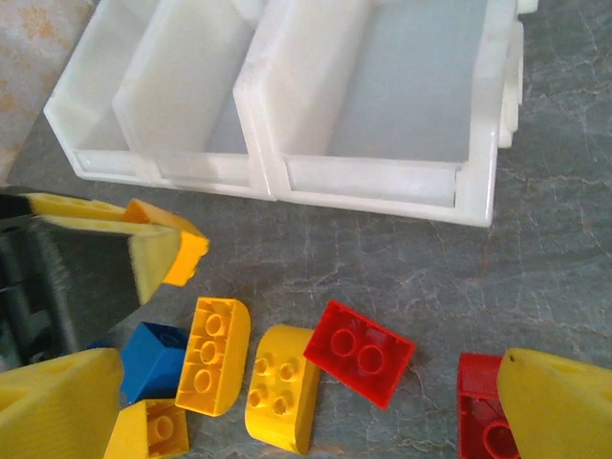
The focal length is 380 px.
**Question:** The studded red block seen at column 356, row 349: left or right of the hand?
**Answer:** The studded red block seen at column 356, row 349? right.

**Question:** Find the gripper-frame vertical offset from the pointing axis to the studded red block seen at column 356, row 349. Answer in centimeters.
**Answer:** The gripper's vertical error to the studded red block seen at column 356, row 349, expressed in its own frame, is 5.9 cm down.

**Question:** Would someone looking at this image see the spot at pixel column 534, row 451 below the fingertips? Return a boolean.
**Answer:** True.

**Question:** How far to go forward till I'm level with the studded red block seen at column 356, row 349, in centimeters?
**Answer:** The studded red block seen at column 356, row 349: 6.7 cm.

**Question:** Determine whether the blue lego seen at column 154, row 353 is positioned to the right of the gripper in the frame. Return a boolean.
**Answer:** false

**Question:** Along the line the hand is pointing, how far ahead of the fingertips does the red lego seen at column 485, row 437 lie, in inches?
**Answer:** 0.9 in ahead.

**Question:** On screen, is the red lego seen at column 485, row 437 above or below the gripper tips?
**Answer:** The red lego seen at column 485, row 437 appears below the gripper tips in the image.

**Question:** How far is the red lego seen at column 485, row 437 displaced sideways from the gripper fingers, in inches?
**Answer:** 2.6 in to the right to line up with the red lego seen at column 485, row 437.

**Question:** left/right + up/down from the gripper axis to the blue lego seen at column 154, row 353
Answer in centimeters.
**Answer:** The sideways and vertical offset from the gripper's axis to the blue lego seen at column 154, row 353 is 9.5 cm to the left and 9.6 cm down.

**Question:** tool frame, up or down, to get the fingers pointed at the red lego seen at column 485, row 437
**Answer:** In the gripper's own frame, the vertical direction toward the red lego seen at column 485, row 437 is down.

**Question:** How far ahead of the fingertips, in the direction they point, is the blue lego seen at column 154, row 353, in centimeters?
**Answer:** 10.1 cm forward.

